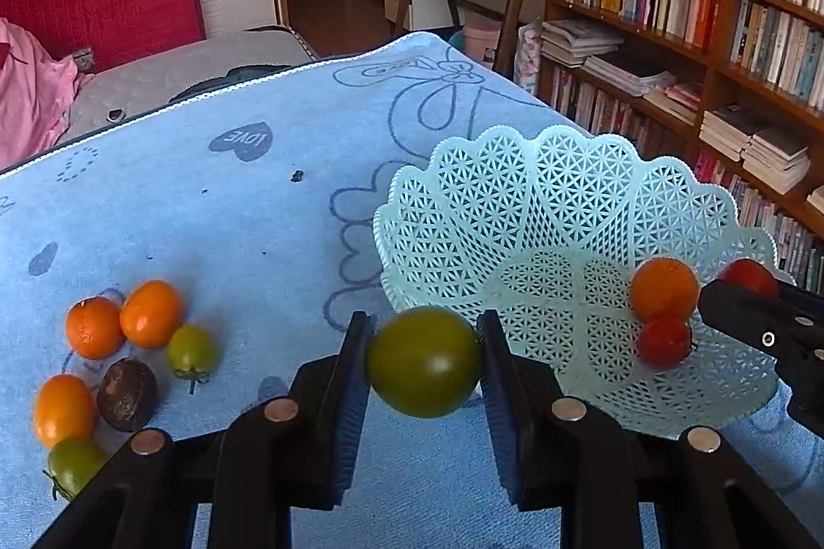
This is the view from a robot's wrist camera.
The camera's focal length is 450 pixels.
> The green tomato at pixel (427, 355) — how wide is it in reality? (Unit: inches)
~1.1 inches.
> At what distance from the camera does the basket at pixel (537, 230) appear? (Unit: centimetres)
~27.7 centimetres.
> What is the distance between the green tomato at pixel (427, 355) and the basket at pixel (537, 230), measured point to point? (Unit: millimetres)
~190 millimetres.
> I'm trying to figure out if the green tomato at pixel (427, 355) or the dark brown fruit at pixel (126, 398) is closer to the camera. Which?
The green tomato.
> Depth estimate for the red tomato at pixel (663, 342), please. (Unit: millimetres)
~189 millimetres.
